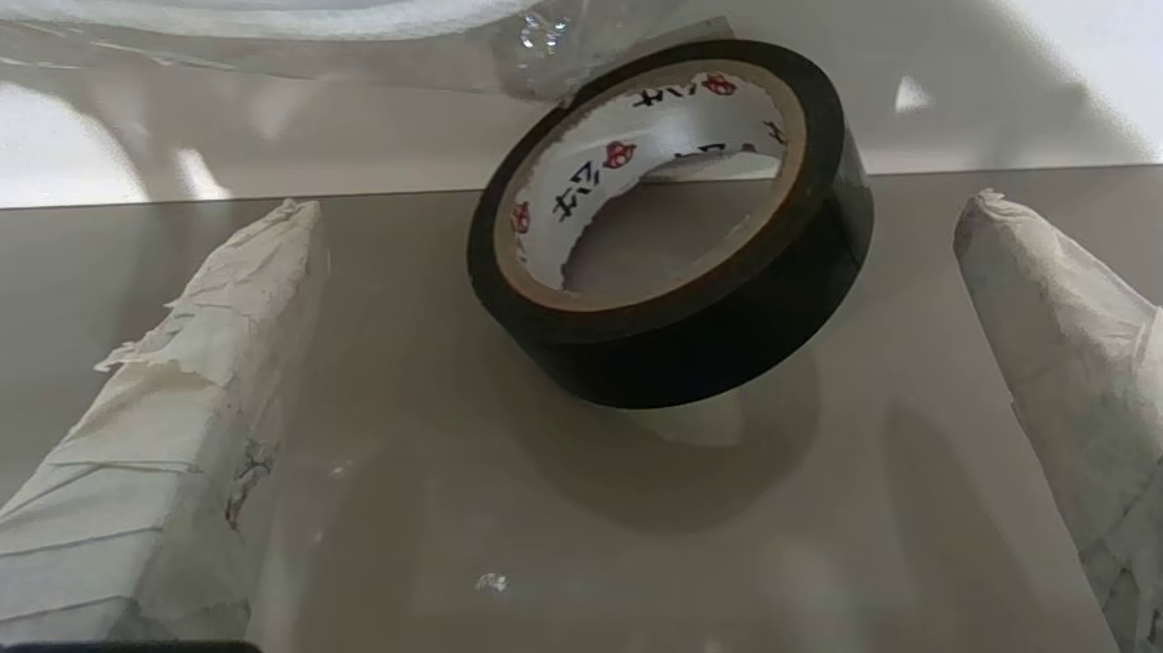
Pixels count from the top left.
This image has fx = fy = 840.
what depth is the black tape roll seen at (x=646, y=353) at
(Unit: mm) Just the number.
129

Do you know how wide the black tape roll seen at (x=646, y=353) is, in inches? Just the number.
2.6

